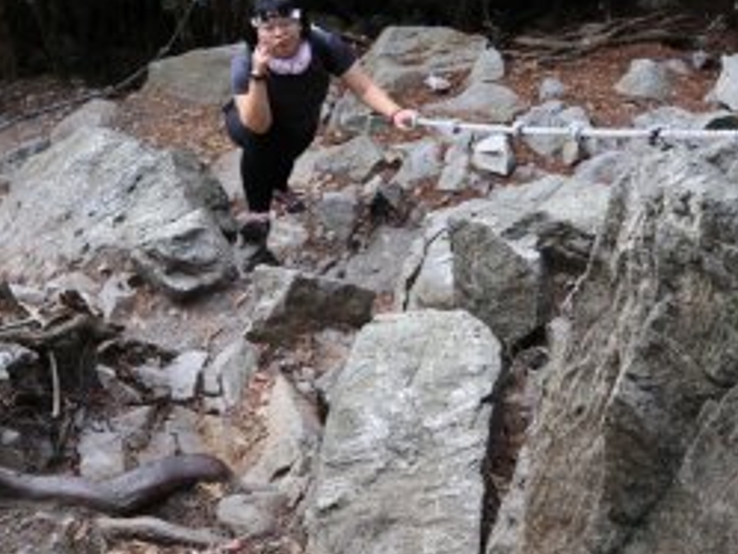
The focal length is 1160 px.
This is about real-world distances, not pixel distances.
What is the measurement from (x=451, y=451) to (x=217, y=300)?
89.6 inches

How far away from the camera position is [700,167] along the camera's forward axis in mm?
2537

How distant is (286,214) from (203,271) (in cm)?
86

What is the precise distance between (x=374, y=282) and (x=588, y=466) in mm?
3655

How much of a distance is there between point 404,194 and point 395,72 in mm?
1835

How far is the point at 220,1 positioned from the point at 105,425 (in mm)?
6150

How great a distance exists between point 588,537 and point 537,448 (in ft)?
1.36

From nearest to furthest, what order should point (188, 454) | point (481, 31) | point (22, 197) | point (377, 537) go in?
point (377, 537), point (188, 454), point (22, 197), point (481, 31)

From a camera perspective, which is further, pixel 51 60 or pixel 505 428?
pixel 51 60

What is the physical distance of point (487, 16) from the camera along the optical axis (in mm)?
10525

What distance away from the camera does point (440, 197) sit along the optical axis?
6.95m

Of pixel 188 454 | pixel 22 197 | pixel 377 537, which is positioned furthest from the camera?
pixel 22 197

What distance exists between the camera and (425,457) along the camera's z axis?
161 inches

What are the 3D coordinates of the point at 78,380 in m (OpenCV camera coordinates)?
(-1.25, 0.44, 4.95)

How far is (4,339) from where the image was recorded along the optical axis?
15.6 feet

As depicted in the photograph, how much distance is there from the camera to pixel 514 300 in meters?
4.75

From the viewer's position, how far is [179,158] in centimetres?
692

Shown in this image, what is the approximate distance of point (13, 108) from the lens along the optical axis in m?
10.5

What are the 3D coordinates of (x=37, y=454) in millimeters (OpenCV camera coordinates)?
(-1313, 701, 4555)

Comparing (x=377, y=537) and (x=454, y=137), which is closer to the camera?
(x=377, y=537)

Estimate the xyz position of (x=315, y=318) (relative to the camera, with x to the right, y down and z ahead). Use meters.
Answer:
(-0.26, 0.19, 5.49)

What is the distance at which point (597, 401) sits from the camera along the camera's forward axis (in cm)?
268

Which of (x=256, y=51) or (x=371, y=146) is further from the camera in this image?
(x=371, y=146)
